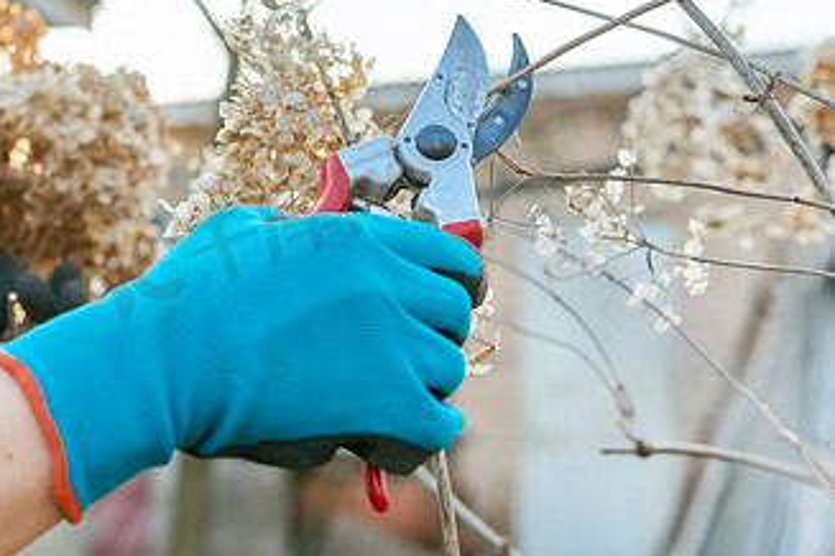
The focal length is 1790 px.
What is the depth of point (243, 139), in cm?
76.5
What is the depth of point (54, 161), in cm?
101.4
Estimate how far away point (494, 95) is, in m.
0.773
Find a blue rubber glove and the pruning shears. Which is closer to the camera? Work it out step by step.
Blue rubber glove: pixel (259, 350), depth ≈ 65.5 cm
Pruning shears: pixel (430, 156), depth ≈ 73.4 cm
Compare the depths: 65.5 < 73.4
Closer: blue rubber glove
